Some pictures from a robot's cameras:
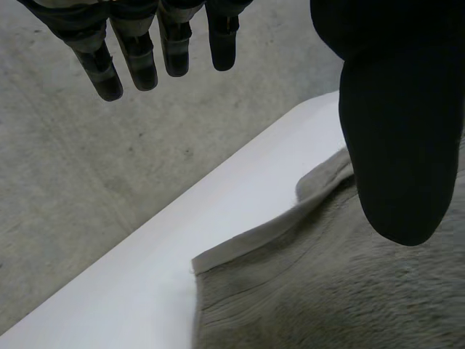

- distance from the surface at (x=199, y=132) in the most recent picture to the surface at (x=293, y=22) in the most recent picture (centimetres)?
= 51.4
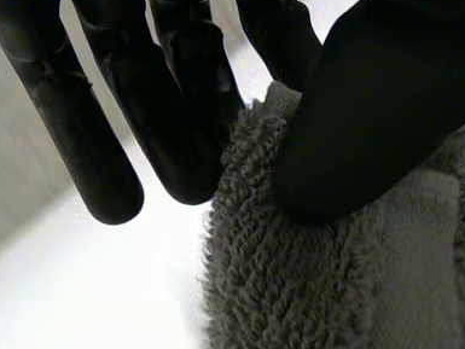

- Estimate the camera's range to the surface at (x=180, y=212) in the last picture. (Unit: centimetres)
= 40.5
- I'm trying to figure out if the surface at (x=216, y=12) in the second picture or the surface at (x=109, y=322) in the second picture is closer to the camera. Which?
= surface at (x=109, y=322) in the second picture
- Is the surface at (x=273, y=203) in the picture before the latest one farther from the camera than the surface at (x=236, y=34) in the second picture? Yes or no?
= no
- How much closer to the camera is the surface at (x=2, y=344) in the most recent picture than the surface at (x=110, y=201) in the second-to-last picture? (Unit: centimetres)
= 18.7
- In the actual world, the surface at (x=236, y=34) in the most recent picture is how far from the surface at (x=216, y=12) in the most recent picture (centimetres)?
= 3.7
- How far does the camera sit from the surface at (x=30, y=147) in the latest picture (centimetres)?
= 58.2
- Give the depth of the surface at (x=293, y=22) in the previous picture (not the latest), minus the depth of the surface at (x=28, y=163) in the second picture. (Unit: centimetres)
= 32.5
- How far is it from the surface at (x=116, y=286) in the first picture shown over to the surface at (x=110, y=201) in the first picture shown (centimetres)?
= 20.6
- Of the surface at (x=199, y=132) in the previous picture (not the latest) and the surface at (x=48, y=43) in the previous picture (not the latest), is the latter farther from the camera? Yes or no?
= no
